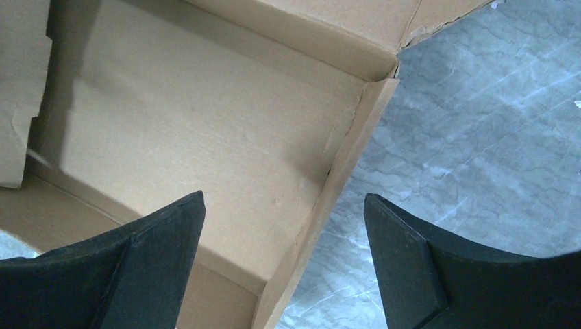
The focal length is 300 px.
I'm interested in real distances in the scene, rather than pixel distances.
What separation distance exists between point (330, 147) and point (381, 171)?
0.125 feet

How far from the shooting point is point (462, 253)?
2.78 inches

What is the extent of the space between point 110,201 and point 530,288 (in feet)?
0.891

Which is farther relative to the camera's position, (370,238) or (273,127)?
(273,127)

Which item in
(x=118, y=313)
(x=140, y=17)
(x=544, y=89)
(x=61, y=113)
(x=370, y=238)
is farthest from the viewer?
(x=61, y=113)

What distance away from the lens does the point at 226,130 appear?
0.212 meters

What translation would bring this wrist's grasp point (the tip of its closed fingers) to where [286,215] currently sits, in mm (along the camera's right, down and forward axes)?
(-1, 19, 67)

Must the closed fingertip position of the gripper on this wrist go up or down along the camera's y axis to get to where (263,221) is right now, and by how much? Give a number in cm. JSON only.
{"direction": "down", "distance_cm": 2.4}

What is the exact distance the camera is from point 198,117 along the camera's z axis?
214 millimetres

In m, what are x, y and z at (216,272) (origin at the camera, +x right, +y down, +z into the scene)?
(-0.063, 0.087, 0.236)

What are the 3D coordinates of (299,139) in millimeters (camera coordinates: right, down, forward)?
(3, -16, 205)

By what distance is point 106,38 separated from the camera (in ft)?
0.708

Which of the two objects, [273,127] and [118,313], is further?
[273,127]

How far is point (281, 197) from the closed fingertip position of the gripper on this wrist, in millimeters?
66

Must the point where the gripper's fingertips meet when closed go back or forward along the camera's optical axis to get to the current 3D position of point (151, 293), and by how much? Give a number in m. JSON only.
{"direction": "back", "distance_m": 0.055}

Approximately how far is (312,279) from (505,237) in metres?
0.134

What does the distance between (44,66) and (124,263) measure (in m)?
0.228

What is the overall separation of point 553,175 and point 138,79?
28.6cm

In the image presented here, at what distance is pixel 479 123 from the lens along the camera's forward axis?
7.20 inches

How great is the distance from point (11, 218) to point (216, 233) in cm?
13.8

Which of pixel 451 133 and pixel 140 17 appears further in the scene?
pixel 140 17

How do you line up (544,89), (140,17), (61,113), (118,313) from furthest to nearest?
(61,113) → (140,17) → (544,89) → (118,313)

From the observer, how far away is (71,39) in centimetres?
22.1

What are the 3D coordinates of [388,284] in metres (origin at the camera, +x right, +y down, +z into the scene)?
(0.035, 0.046, 0.112)

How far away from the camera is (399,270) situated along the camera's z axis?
3.91 inches

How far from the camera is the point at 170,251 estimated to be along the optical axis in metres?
0.108

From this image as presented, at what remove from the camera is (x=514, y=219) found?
0.623 feet
